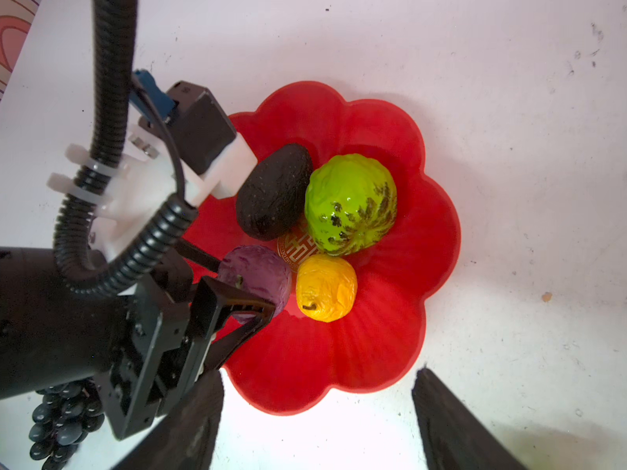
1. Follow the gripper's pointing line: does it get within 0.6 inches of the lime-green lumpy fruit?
no
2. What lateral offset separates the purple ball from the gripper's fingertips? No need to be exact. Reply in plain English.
To line the gripper up with the purple ball, it needs to move 2 inches to the left.
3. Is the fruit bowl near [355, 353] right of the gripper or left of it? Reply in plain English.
To reach the fruit bowl, the hand has to go right.
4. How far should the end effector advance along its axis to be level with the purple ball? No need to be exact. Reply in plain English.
Moving straight along its axis, the tool tip reaches the level of the purple ball after 4 inches.
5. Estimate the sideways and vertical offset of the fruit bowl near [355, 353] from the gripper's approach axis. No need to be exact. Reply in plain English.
To line the gripper up with the fruit bowl near [355, 353] in its own frame, it should move 1 inch to the right and 3 inches down.
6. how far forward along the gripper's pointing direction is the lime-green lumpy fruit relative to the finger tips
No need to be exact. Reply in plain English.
The forward offset of the lime-green lumpy fruit from the gripper's fingertips along the gripper's axis is 4 inches.
